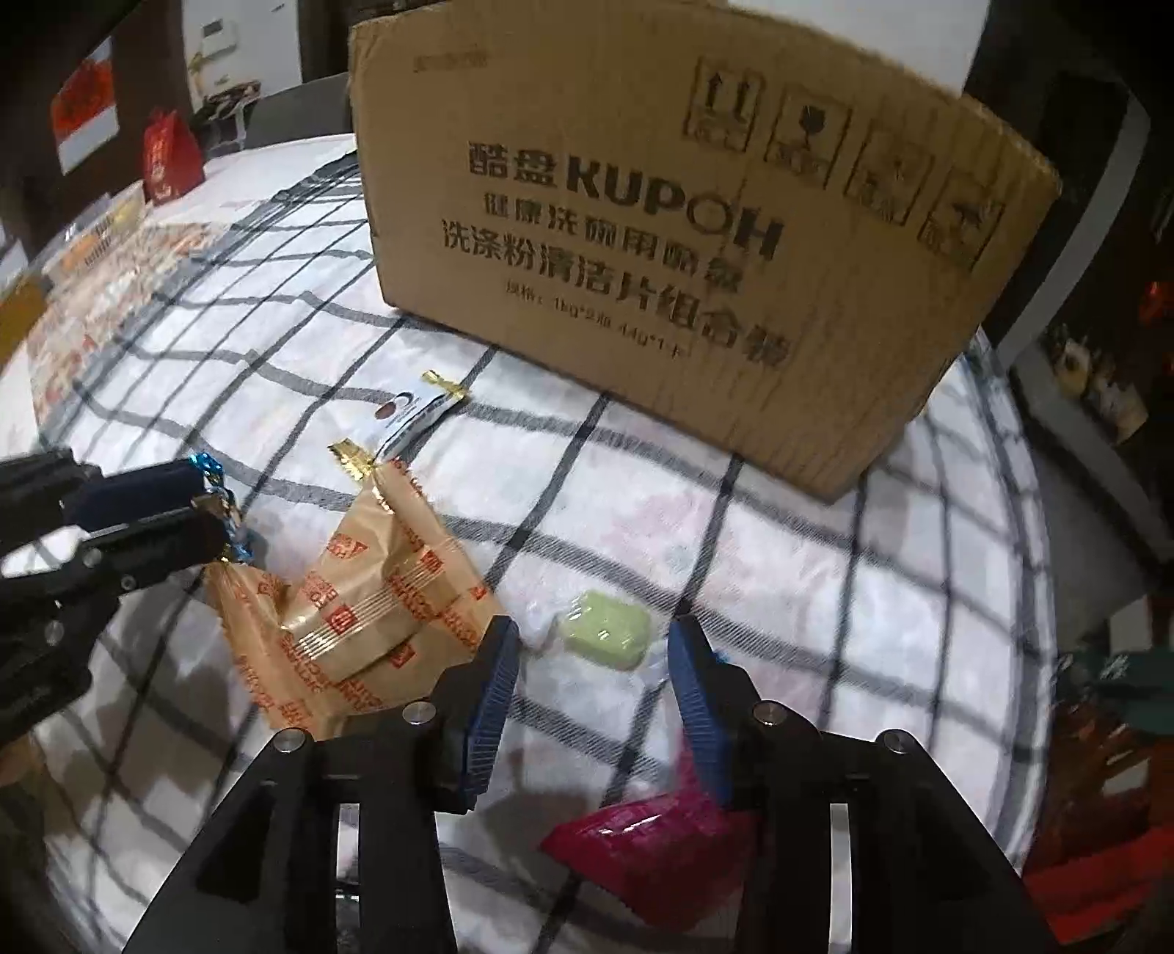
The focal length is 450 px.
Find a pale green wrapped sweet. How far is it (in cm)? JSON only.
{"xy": [608, 629], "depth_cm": 14.0}
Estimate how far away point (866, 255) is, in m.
0.087
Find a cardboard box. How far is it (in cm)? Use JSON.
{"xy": [682, 219], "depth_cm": 10.6}
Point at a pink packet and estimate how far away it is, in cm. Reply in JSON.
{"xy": [652, 859], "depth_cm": 8.6}
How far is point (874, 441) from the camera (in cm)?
13.0
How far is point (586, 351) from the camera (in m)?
0.166
